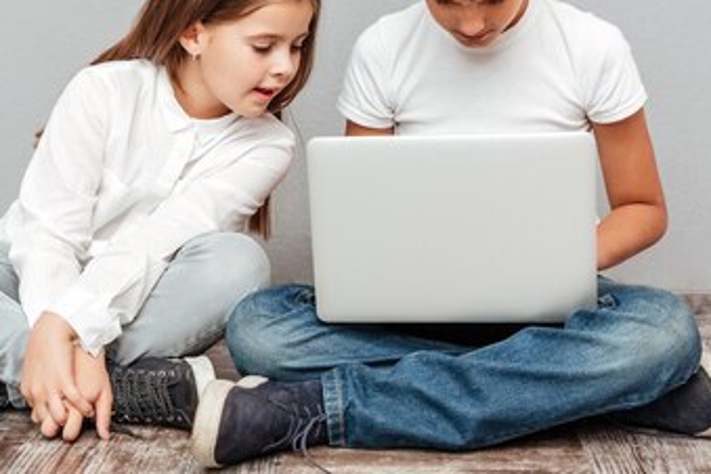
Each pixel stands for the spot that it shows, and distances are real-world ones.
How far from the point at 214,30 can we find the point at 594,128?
18.6 inches

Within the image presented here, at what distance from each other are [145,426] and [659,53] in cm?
104

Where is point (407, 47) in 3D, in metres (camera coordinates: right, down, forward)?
(0.06, -0.23, 1.80)

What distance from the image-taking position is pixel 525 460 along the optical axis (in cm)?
150

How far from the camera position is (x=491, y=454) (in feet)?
4.98

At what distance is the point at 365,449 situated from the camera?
5.04ft

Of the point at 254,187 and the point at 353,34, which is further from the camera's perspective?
the point at 353,34

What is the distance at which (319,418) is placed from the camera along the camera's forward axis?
153 centimetres

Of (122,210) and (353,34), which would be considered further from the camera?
(353,34)

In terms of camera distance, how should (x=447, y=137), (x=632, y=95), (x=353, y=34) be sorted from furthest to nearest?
(x=353, y=34), (x=632, y=95), (x=447, y=137)

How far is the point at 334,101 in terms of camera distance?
228 cm

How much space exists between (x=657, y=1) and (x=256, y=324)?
0.93 metres

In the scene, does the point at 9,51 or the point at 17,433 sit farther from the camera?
the point at 9,51

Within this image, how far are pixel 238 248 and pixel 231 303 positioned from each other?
0.07 m

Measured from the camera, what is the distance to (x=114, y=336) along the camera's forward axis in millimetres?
1658

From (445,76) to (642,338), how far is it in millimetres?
434

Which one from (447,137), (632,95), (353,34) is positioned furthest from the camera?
(353,34)

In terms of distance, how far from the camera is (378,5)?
2.23 m

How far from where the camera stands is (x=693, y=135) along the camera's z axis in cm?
228

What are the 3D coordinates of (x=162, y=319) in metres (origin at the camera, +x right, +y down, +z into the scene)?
(-0.22, 0.10, 1.70)

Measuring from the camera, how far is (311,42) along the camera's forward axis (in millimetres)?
1817

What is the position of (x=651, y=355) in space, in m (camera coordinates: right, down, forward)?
(0.30, 0.12, 1.52)

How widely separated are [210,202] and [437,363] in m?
0.40
